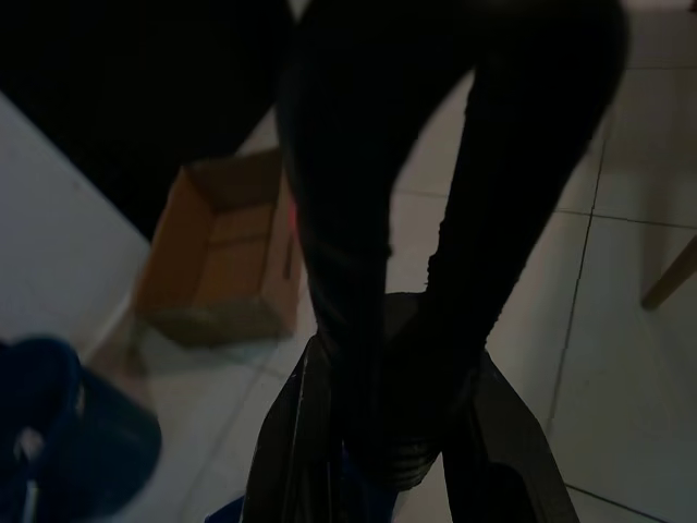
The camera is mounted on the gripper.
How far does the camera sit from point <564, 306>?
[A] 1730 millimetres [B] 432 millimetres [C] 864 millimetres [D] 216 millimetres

C

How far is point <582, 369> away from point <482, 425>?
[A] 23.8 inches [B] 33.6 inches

B

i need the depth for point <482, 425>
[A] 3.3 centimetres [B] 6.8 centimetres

B

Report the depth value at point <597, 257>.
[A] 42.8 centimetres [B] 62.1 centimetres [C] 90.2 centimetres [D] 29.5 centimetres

C

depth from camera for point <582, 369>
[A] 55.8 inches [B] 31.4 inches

B

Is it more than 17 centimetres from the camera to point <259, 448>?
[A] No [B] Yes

A

